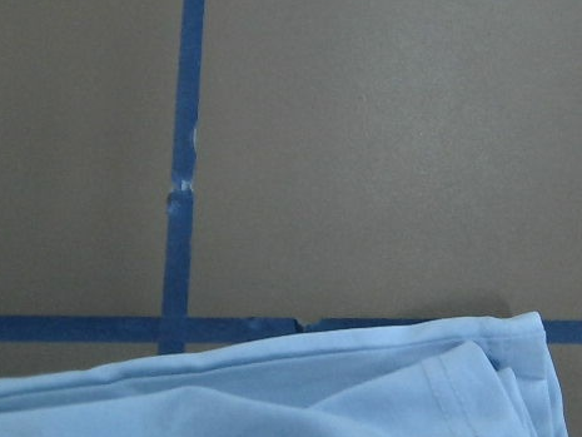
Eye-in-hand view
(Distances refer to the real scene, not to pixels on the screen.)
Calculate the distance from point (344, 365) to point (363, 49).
6.0 inches

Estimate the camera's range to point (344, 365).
8.3 inches

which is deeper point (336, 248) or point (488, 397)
point (336, 248)

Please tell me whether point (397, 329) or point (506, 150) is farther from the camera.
point (506, 150)

